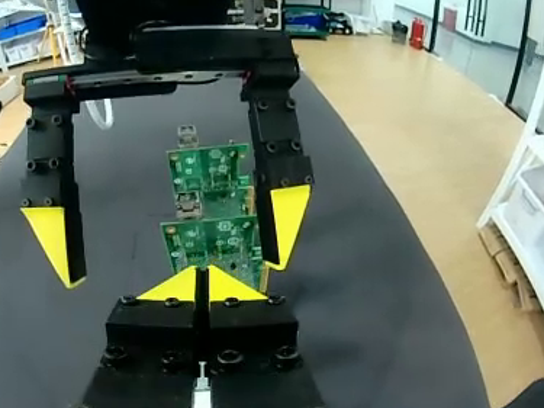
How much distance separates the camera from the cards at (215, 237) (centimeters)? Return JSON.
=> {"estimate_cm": 19.5}
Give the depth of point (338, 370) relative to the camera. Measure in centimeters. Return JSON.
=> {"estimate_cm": 24.7}
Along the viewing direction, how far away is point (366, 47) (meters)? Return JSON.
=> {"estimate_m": 3.342}
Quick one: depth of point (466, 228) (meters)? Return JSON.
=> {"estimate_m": 1.357}
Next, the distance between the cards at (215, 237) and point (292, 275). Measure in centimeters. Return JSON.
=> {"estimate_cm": 15.0}
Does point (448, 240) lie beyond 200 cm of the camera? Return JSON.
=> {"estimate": false}
